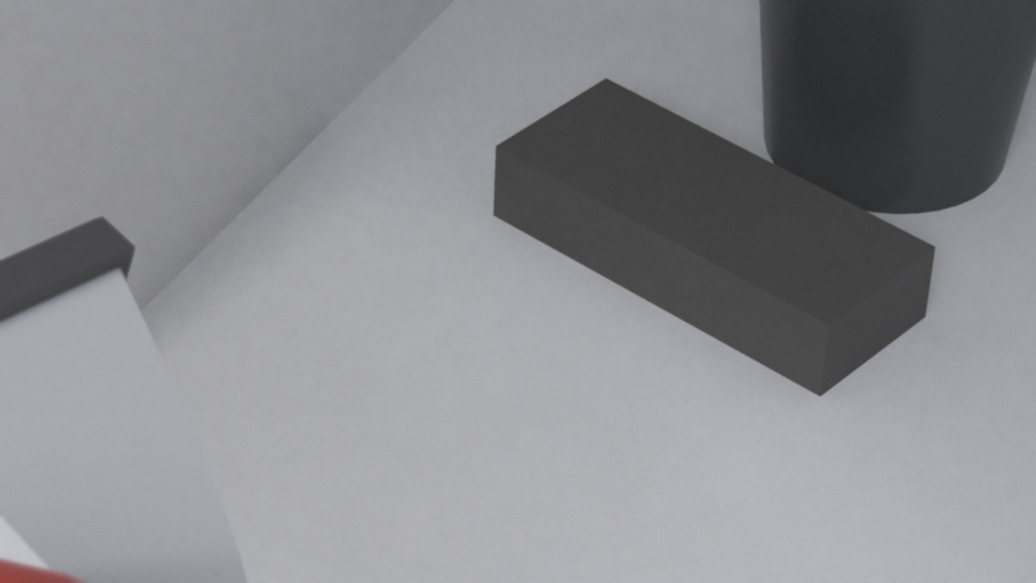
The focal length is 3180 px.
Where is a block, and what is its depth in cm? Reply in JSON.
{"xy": [714, 234], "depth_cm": 68.8}
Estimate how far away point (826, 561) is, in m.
0.634
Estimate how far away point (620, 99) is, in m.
0.728
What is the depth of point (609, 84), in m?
0.732
